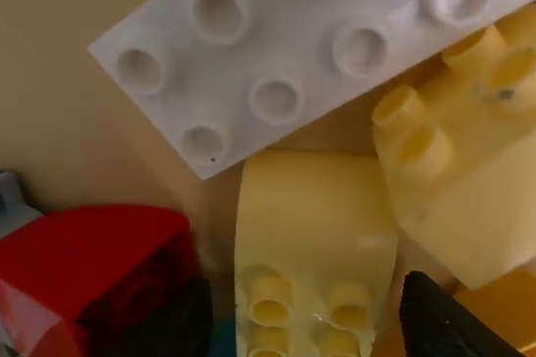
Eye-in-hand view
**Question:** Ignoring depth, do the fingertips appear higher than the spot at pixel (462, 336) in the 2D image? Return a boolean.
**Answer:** true

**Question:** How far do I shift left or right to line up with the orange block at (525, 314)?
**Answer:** 5.0 cm right

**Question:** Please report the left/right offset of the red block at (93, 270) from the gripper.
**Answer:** 4.3 cm left

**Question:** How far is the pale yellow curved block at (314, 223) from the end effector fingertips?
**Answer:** about 2.9 cm

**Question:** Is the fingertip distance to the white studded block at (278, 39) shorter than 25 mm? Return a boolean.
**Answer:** false

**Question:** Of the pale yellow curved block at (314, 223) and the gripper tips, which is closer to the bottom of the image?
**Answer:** the gripper tips

